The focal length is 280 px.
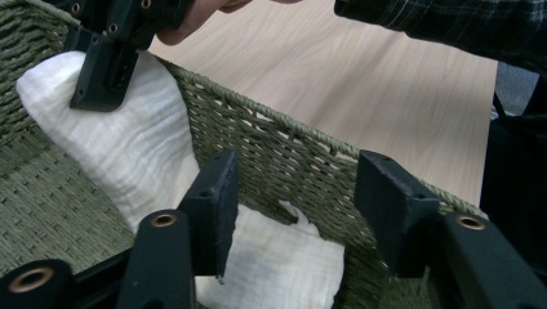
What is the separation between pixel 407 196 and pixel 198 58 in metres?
0.378

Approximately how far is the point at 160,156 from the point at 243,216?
3.38 inches

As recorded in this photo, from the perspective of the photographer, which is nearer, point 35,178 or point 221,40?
point 35,178

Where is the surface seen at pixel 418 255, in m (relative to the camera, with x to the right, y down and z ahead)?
(0.039, 0.027, 0.075)

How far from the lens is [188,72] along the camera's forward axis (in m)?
0.191

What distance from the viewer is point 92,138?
159mm

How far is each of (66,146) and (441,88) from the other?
43.2cm

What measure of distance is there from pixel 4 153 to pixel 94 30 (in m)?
0.217

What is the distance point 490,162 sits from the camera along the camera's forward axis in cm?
42.2

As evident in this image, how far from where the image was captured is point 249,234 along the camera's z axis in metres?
0.231

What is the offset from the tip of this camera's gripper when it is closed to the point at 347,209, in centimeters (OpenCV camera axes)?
(4.2, 3.1, 8.2)

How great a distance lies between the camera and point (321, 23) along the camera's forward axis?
468mm

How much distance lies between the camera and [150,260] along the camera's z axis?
0.176 feet

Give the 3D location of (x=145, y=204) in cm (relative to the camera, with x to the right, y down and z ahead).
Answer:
(-8.6, 3.3, 18.6)

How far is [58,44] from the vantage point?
0.260m

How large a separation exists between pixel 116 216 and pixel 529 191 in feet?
1.669

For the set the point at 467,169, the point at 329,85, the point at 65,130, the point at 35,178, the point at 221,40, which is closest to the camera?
the point at 65,130

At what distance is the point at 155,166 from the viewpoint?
190 millimetres

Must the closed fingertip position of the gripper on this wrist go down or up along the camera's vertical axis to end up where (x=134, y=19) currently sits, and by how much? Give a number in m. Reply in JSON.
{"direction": "up", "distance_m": 0.075}

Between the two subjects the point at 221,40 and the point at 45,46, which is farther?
the point at 221,40

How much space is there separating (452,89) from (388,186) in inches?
15.42

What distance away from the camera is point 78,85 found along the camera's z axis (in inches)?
5.72

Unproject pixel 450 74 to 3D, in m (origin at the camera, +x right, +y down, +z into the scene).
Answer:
(0.262, -0.120, 0.411)

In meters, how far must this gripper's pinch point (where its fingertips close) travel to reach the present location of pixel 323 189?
0.087

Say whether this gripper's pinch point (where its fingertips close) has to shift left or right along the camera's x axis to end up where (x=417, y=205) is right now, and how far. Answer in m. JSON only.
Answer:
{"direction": "right", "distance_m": 0.027}

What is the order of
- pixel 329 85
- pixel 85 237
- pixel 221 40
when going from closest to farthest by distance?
pixel 85 237, pixel 329 85, pixel 221 40

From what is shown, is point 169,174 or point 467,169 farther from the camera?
point 467,169
